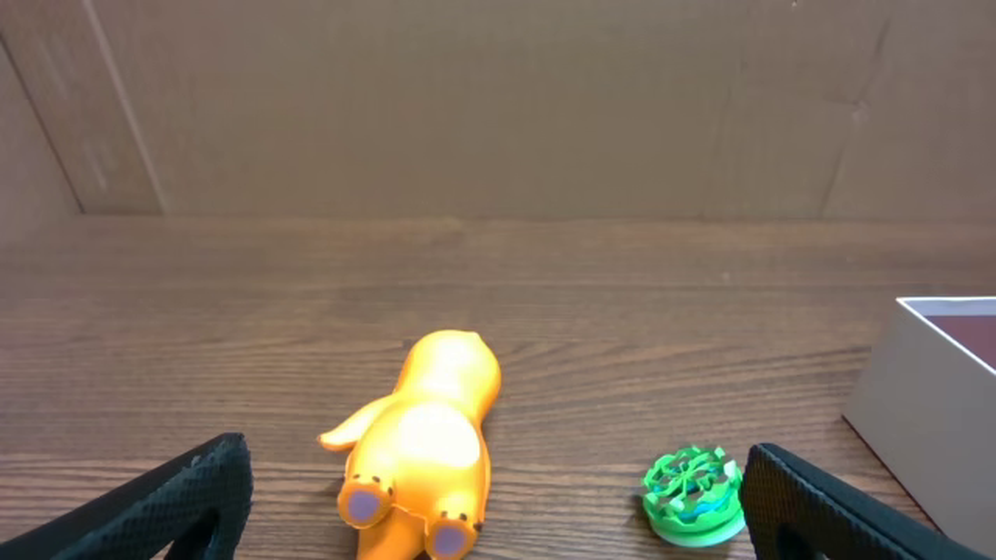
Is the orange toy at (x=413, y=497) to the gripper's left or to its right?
Left
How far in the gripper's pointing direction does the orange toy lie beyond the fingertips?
8.3 cm
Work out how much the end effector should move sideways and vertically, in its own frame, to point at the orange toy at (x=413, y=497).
3.7 cm to the left, then 10.7 cm down
